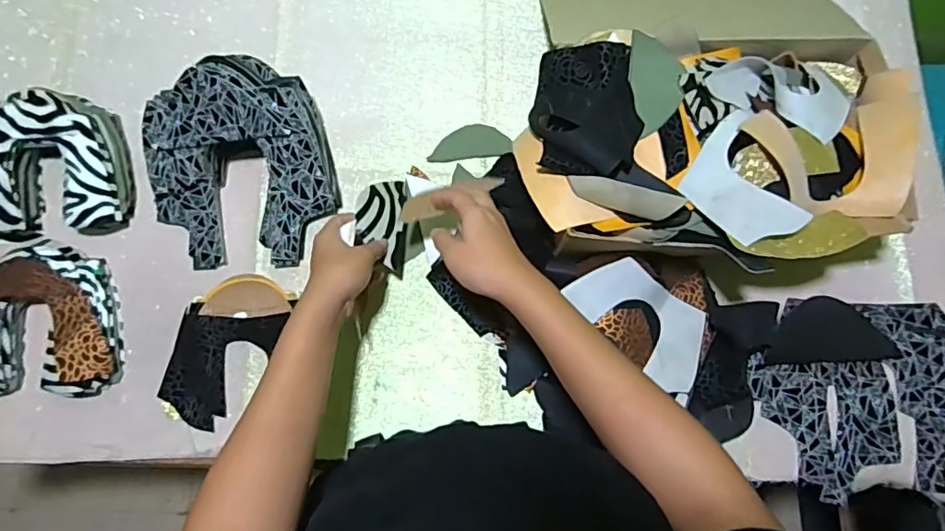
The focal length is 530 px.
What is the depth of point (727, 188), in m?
0.468
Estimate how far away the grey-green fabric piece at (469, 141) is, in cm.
62.9
